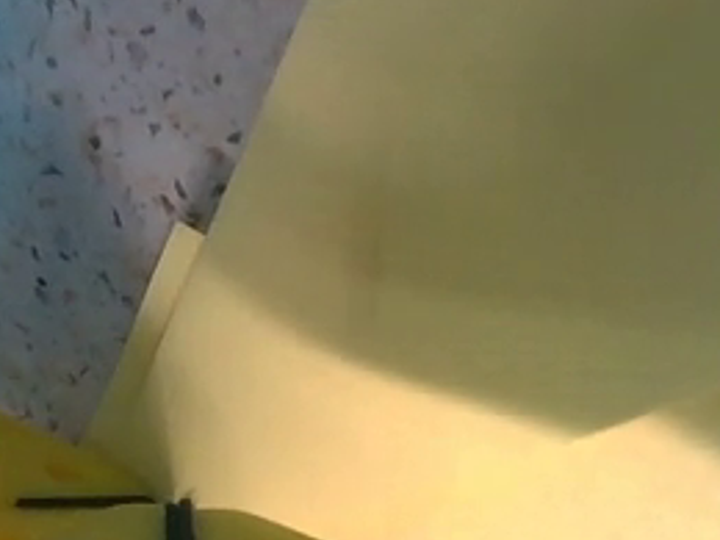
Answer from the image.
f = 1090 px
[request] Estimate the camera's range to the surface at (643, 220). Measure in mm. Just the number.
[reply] 105
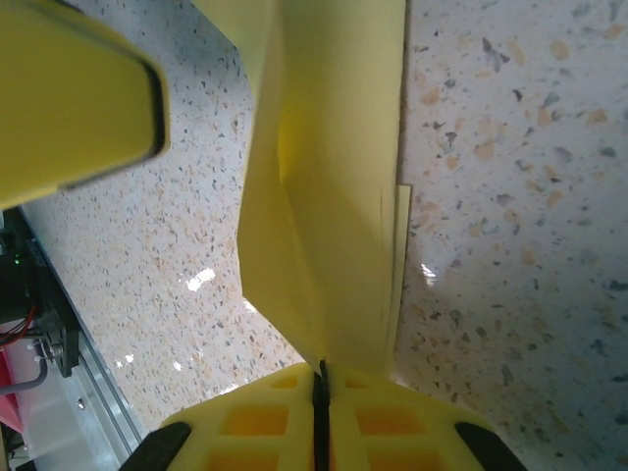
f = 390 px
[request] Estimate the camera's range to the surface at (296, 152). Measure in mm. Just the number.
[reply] 105
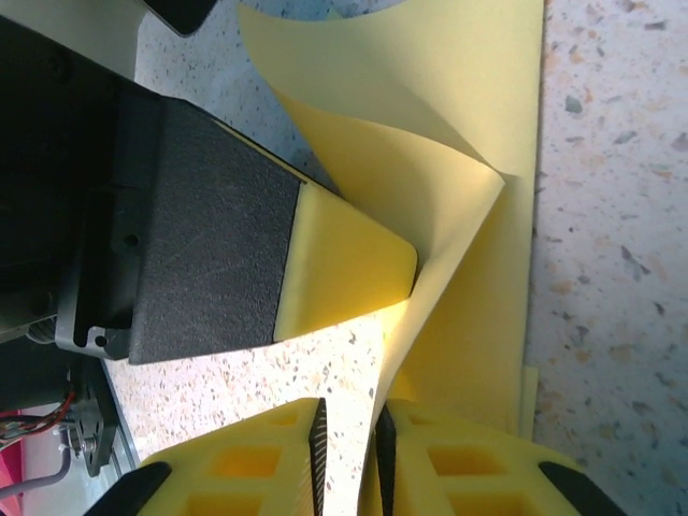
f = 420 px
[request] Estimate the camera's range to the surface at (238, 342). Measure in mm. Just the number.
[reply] 92
